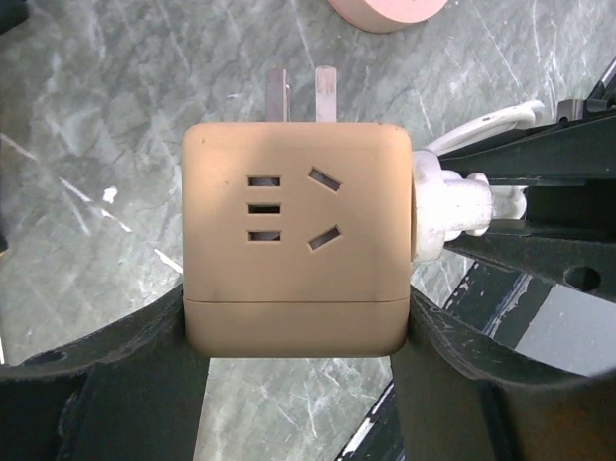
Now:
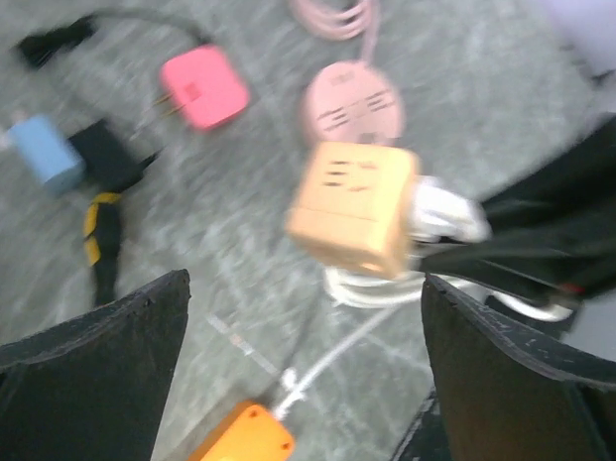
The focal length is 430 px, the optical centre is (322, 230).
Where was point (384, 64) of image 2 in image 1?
out of view
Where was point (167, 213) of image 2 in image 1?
[77, 90]
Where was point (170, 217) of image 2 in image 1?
[83, 97]
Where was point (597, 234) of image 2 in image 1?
out of view
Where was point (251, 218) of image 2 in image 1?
[222, 104]
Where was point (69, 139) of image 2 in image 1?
out of view
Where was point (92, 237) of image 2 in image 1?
out of view
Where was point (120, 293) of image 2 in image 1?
[8, 225]
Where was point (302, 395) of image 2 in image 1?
hidden
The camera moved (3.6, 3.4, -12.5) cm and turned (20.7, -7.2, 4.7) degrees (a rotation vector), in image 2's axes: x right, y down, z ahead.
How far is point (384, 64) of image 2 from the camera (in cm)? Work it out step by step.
Same point in image 1: out of view, so can't triangulate
Depth by eye ~ 47.0 cm
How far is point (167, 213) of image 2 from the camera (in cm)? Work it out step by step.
Same point in image 1: (77, 90)
Lens distortion: small
Without the rotation = (77, 90) rotated by (-20.7, 7.2, -4.7) degrees = (149, 270)
Disparity in y = 270 - 213 = 57 px
Pixels from centre = 270 - 230 = 40 px
Depth = (focal length * move down - pixels from centre * move ahead) / disparity = (430 * 3.4 - 40 * (-12.5)) / 57 = (1462 - (-500)) / 57 = 1962 / 57 = 34.4 cm
